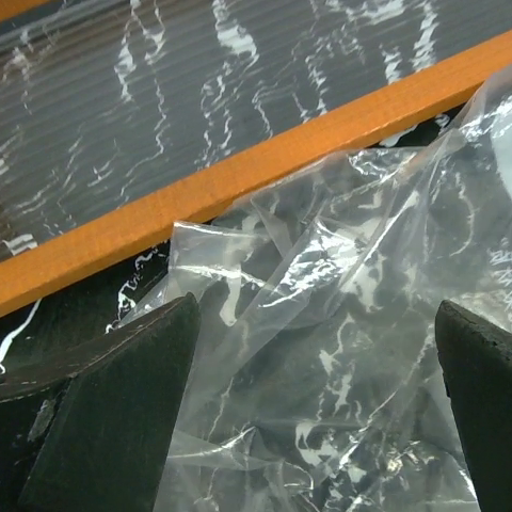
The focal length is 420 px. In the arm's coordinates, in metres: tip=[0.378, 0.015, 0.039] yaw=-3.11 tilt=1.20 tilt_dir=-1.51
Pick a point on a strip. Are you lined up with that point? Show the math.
Strip: at (38, 272)
Spot straight below the gripper: (320, 325)
Offset right in the picture ≈ -0.114 m
Offset up in the picture ≈ 0.019 m
Picture right, in the arm's axes = (cos(yaw), sin(yaw)) = (cos(-3.11), sin(-3.11)) = (-1.000, -0.032)
Picture up, in the arm's axes = (-sin(yaw), cos(yaw)) = (0.032, -1.000)
Move = offset right × picture right + offset up × picture up = -0.114 × (-1.000, -0.032) + 0.019 × (0.032, -1.000) = (0.115, -0.015) m
Target = tip + move = (0.378, 0.015) + (0.115, -0.015) = (0.493, 0.000) m
Distance to move = √(0.115² + (-0.015)²) = 0.116 m
Lined up (within 0.02 m)? 0.116 ≥ 0.02, so no
